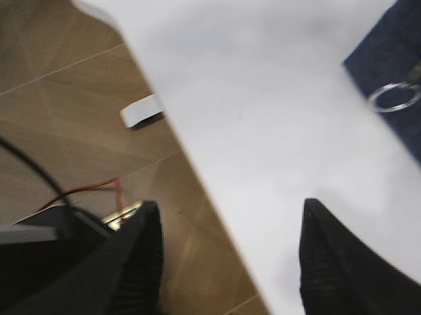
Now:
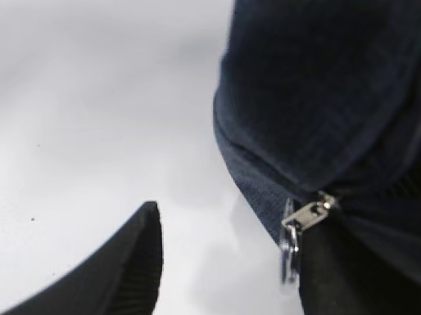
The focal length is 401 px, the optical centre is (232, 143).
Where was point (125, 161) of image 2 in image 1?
[284, 90]
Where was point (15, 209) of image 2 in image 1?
[226, 115]
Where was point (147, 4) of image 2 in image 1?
[283, 4]
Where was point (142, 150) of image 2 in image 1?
[293, 84]
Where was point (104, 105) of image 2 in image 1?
[266, 60]
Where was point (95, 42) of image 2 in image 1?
[255, 26]
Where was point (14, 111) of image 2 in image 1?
[215, 64]
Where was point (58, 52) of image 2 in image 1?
[234, 32]
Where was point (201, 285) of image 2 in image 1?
[338, 154]
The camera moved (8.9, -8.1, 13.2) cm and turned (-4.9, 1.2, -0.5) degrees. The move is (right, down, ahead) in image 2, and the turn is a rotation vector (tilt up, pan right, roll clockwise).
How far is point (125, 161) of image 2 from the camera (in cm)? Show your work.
In image 1: (284, 90)
Lens distortion: small
With the camera's turn undone = (284, 90) rotated by (4.9, -1.2, 0.5) degrees = (277, 55)
Disparity in x = 277 - 125 = 152 px
Pixels from centre = 277 - 232 = 45 px
Depth = (focal length * move right - pixels from centre * move ahead) / disparity = (401 * 8.9 - 45 * 13.2) / 152 = (3568.9 - 594) / 152 = 2974.9 / 152 = 19.6 cm
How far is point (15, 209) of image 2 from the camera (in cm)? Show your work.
In image 1: (226, 115)
Lens distortion: small
With the camera's turn undone = (226, 115) rotated by (4.9, -1.2, 0.5) degrees = (218, 80)
Disparity in x = 218 - 15 = 203 px
Pixels from centre = 218 - 232 = -14 px
Depth = (focal length * move right - pixels from centre * move ahead) / disparity = (401 * 8.9 - (-14) * 13.2) / 203 = (3568.9 - (-184.8)) / 203 = 3753.7 / 203 = 18.5 cm
